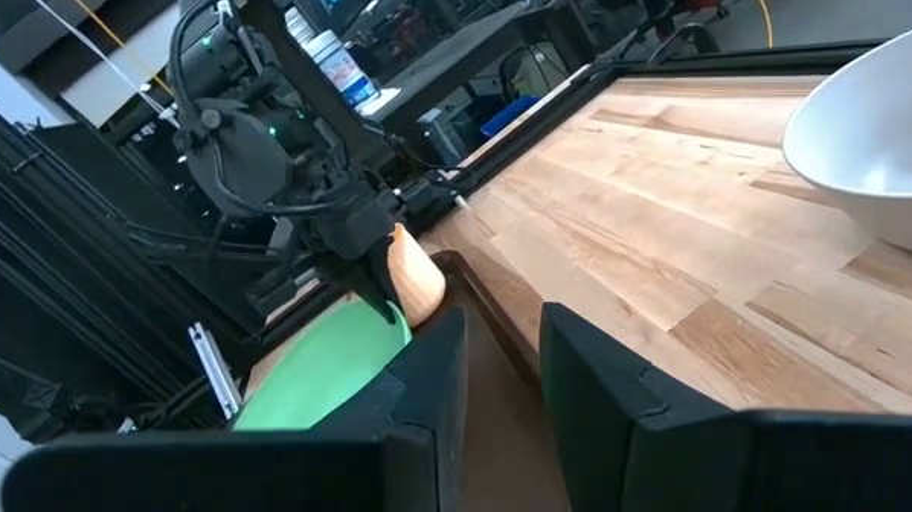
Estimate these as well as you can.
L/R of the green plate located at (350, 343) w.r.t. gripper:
left
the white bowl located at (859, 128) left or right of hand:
right
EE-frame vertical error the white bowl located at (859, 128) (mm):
up by 11
